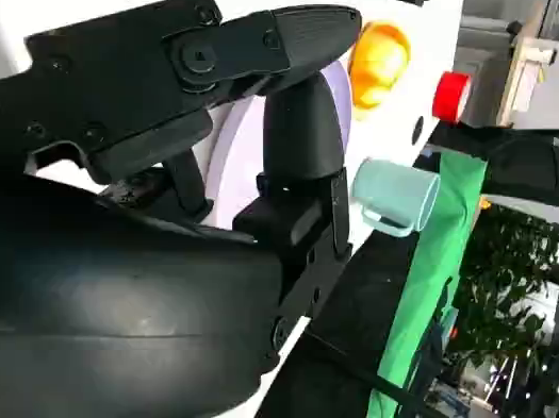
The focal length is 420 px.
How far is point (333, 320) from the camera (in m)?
0.915
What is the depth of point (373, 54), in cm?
42.1
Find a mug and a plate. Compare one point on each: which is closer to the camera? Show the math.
Mug: at (393, 194), depth: about 54.3 cm
Plate: at (235, 156), depth: about 30.1 cm
Depths: 30.1 < 54.3
Answer: plate
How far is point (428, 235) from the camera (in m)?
1.043
